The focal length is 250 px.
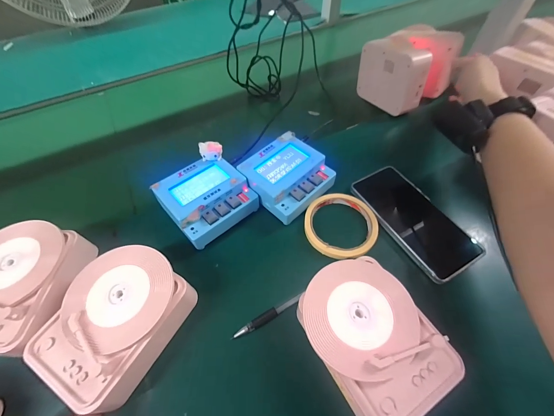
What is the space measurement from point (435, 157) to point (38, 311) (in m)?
0.547

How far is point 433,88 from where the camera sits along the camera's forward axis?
0.472m

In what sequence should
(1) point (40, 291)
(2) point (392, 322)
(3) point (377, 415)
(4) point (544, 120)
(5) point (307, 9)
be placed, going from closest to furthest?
(3) point (377, 415) < (2) point (392, 322) < (1) point (40, 291) < (4) point (544, 120) < (5) point (307, 9)

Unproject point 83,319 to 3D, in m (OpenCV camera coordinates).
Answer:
(-0.179, 0.103, 0.235)

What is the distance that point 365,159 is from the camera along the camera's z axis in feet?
1.524

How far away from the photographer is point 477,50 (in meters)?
0.447

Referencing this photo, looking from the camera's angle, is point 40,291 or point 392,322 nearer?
point 392,322

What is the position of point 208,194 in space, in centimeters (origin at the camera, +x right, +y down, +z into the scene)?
(-8.4, -1.7, 31.5)

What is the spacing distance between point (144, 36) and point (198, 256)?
34.79 inches

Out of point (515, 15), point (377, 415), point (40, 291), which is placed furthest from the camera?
point (515, 15)

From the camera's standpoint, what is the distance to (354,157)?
0.467 metres

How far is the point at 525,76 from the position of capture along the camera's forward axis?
38.5cm

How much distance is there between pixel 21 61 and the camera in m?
0.761

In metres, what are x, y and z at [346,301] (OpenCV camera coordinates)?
(0.066, 0.089, 0.240)

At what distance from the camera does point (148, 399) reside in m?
0.238

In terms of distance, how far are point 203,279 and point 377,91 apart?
0.448 m

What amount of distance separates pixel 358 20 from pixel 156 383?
3.113 ft

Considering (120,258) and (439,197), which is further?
(439,197)

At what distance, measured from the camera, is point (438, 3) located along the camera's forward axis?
0.627 meters

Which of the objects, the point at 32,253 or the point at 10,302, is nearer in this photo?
the point at 10,302

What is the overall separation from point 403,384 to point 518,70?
0.479 m

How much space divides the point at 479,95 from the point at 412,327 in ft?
0.969

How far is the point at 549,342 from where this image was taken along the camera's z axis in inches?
7.38
